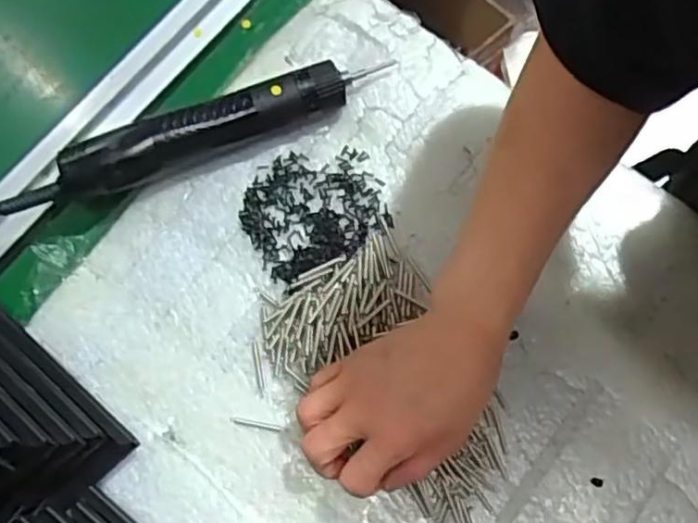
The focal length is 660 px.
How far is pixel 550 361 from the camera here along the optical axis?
0.431 metres

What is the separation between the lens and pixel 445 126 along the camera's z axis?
48.1 centimetres

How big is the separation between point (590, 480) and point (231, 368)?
24.3cm

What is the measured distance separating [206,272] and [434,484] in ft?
0.681

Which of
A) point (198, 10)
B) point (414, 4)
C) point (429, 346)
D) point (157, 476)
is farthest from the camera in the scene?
point (414, 4)

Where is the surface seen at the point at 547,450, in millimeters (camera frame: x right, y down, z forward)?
(128, 122, 415)

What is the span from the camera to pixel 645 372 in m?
0.429

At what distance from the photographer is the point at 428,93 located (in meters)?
0.492

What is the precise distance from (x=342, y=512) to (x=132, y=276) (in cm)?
21.2

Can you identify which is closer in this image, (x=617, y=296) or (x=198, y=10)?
(x=617, y=296)

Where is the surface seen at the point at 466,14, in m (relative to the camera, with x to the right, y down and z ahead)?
(0.207, -0.429, 1.192)

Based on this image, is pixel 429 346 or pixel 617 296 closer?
pixel 429 346

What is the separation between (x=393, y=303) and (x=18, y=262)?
0.264m

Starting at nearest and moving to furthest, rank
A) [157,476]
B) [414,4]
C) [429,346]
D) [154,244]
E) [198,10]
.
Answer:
[429,346], [157,476], [154,244], [198,10], [414,4]

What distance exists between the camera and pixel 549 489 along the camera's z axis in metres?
0.407

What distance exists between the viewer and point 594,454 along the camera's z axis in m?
0.413

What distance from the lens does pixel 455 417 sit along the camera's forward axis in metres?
0.369

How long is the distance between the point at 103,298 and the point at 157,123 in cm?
12.3

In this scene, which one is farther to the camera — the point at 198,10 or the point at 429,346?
the point at 198,10

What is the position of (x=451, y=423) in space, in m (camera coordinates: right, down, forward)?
(0.059, 0.093, 0.370)

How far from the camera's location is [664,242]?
0.455 m

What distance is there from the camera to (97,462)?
1.351 ft

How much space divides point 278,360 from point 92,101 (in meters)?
0.239
